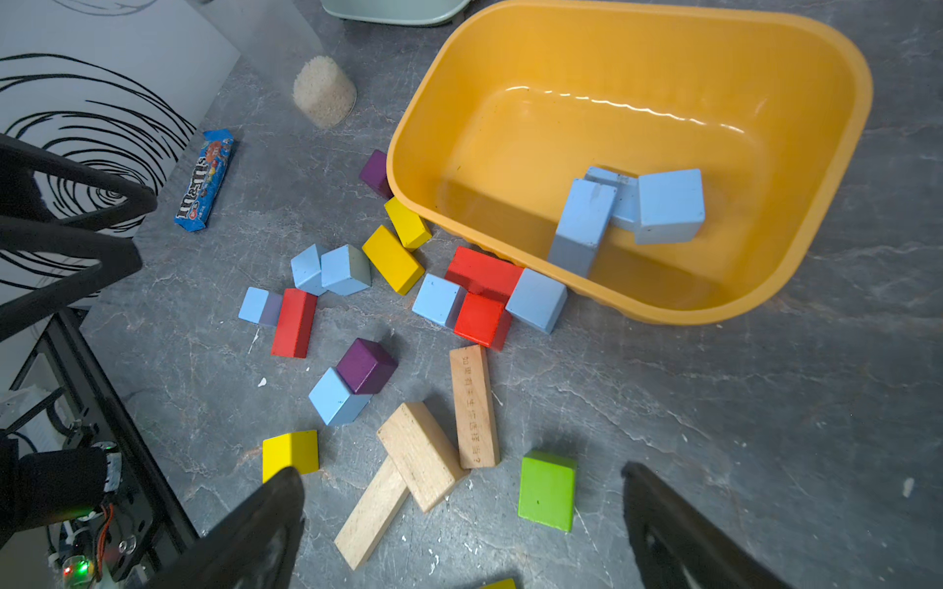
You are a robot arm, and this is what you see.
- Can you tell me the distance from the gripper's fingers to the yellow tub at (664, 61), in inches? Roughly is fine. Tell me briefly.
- The distance separating the yellow tub at (664, 61) from the fingertips is 10 inches.
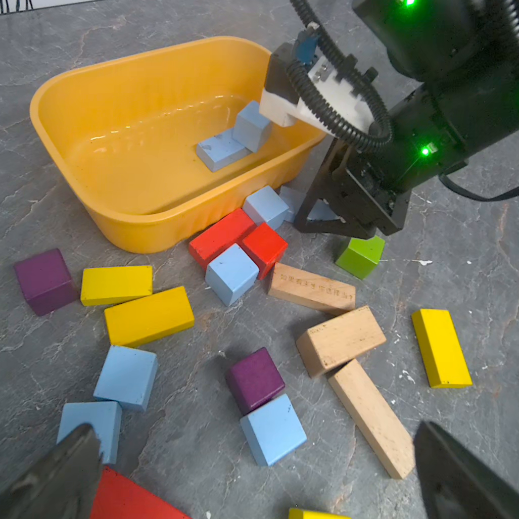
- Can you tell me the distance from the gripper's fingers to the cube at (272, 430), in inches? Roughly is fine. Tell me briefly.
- The distance separating the cube at (272, 430) from the fingertips is 5 inches.
